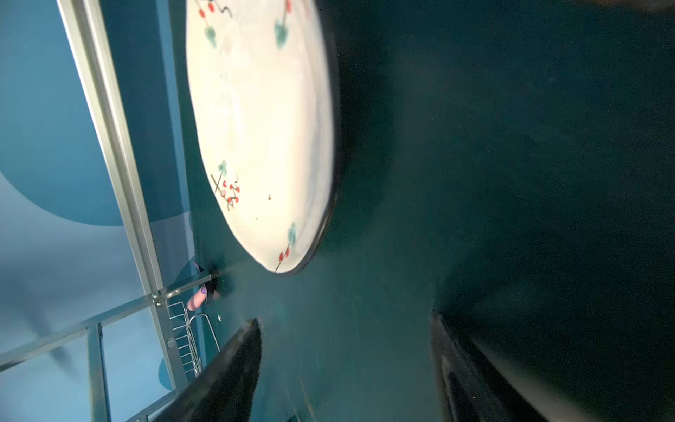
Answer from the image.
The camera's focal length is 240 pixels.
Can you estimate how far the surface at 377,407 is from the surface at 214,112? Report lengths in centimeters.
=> approximately 23.4 cm
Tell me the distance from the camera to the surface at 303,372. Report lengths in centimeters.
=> approximately 20.7 cm
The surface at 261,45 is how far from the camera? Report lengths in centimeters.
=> approximately 13.8 cm
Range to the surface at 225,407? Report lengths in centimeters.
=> approximately 7.3 cm
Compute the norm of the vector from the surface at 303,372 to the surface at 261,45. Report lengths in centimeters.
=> approximately 23.7 cm
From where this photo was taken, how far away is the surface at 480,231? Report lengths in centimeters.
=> approximately 8.0 cm
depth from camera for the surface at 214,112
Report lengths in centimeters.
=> approximately 20.5 cm
